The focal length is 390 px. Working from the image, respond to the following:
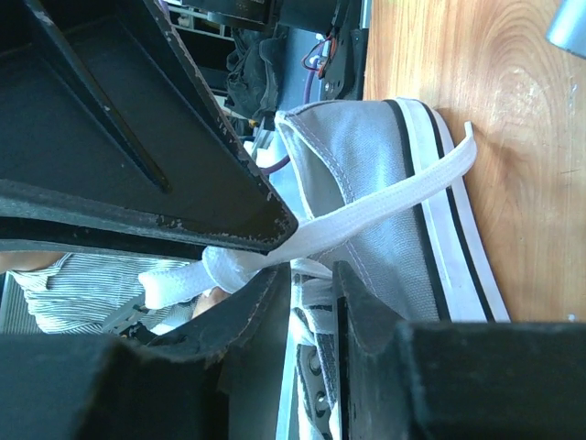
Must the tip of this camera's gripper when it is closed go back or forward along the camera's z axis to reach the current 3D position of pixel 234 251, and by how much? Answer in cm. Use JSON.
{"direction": "back", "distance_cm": 2.6}

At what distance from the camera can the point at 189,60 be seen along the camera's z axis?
0.10 meters

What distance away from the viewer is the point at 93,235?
122mm

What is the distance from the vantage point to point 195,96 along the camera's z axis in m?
0.10

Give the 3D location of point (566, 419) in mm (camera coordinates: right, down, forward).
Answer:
(20, 15, 27)

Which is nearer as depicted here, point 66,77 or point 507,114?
point 66,77

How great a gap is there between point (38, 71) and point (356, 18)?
0.32 metres

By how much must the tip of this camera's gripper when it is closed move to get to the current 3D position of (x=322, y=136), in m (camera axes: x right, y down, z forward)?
(0.007, -0.054, 0.022)

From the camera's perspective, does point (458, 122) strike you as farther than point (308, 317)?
Yes

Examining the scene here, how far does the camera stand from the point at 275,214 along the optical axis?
11.1 centimetres

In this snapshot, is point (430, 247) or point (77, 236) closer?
point (77, 236)

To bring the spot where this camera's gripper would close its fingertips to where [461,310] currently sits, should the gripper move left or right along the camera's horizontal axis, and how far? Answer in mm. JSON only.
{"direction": "right", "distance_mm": 52}

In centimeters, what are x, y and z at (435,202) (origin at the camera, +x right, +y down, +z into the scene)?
(5.6, -0.7, 15.0)

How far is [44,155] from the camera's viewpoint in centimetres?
9.1

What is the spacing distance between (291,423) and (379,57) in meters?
0.36

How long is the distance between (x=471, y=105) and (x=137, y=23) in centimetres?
13.6

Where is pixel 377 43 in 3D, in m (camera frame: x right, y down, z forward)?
(0.066, -0.136, 0.296)

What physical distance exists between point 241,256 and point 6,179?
0.06 meters

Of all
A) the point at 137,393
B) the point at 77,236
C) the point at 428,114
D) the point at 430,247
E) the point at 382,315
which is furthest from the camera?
the point at 428,114

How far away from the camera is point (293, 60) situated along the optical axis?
657mm

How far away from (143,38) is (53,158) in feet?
0.12

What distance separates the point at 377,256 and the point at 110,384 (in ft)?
0.40

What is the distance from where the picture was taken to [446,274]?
5.42 inches

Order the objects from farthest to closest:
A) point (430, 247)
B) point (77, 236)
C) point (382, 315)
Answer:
point (430, 247) → point (77, 236) → point (382, 315)

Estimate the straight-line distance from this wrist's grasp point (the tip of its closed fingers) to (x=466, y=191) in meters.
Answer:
0.07

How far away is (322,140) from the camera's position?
0.17 metres

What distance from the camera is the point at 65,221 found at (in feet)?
0.31
